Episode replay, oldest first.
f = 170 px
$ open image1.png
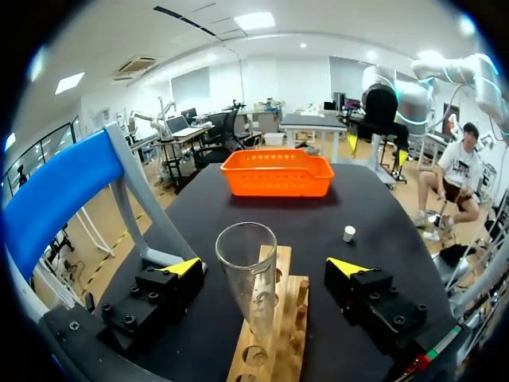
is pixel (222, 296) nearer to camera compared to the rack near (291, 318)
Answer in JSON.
{"answer": false}
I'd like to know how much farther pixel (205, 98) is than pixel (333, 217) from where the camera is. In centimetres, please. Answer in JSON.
{"answer_cm": 432.5}
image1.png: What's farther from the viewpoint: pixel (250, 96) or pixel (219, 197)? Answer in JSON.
{"answer": "pixel (250, 96)"}
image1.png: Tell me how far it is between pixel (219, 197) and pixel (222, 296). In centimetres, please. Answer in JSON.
{"answer_cm": 29.5}
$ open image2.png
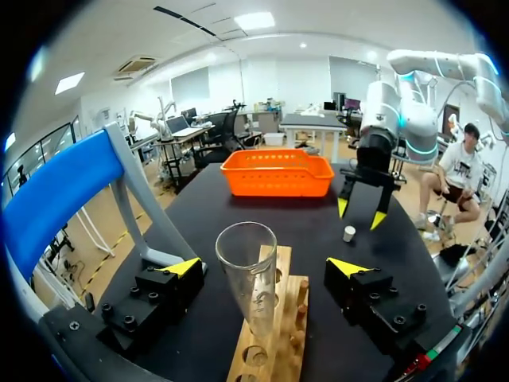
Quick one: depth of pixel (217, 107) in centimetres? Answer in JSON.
{"answer_cm": 478.9}
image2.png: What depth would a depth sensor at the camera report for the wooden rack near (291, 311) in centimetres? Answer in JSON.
{"answer_cm": 18.9}
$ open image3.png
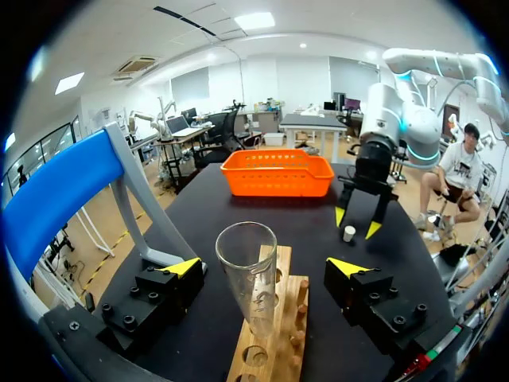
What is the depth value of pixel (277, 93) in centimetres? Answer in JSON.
{"answer_cm": 421.6}
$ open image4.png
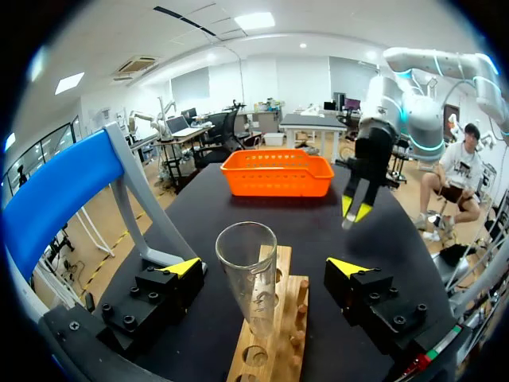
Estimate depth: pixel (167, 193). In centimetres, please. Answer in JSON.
{"answer_cm": 215.3}
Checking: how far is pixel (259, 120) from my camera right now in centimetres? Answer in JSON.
{"answer_cm": 349.9}
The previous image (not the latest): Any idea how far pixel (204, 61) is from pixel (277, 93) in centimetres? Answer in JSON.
{"answer_cm": 240.4}
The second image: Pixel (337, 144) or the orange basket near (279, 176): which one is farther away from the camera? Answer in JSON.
{"answer": "pixel (337, 144)"}
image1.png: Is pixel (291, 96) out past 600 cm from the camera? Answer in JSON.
{"answer": false}
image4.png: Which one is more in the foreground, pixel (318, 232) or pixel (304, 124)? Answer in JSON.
{"answer": "pixel (318, 232)"}
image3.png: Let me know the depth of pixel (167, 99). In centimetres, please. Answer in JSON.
{"answer_cm": 472.5}
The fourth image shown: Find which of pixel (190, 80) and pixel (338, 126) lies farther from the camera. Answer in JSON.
{"answer": "pixel (190, 80)"}
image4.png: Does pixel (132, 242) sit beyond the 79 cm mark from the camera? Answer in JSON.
{"answer": true}
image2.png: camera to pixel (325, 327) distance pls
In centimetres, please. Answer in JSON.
{"answer_cm": 17.2}
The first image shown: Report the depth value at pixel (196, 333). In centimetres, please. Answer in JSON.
{"answer_cm": 17.2}
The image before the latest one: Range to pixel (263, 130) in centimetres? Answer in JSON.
{"answer_cm": 362.4}
